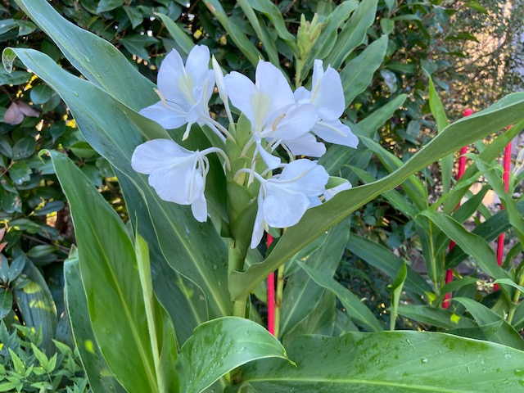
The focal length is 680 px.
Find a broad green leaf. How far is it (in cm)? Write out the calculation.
Position in the image: (119, 157)
Opposite edges: (21, 49), (230, 307)
Size in the image = √((230 - 21)² + (307 - 49)²) = 332 px
Actual size ≈ 34.6 cm
Depth = focal length × actual size / size in the image = 680 × 34.6 / 332 = 70.9 cm
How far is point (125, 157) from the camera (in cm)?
68.8
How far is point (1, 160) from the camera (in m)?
1.156
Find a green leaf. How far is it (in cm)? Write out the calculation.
Position in the image: (304, 286)
Opposite edges: (280, 332), (346, 222)
Size in the image = √((346 - 280)² + (332 - 222)²) = 128 px
Actual size ≈ 19.0 cm
Depth = focal length × actual size / size in the image = 680 × 19.0 / 128 = 100.9 cm
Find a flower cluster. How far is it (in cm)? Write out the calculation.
Position in the image: (263, 141)
Opposite edges: (140, 111), (354, 146)
Size in the image = √((354 - 140)² + (146 - 111)²) = 217 px
Actual size ≈ 19.9 cm
Depth = focal length × actual size / size in the image = 680 × 19.9 / 217 = 62.4 cm
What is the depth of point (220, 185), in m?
0.682
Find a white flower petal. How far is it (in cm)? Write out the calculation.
Position in the image: (327, 92)
Opposite edges: (321, 61), (332, 119)
Size in the image = √((332 - 321)² + (119 - 61)²) = 59 px
Actual size ≈ 5.7 cm
Depth = focal length × actual size / size in the image = 680 × 5.7 / 59 = 65.7 cm
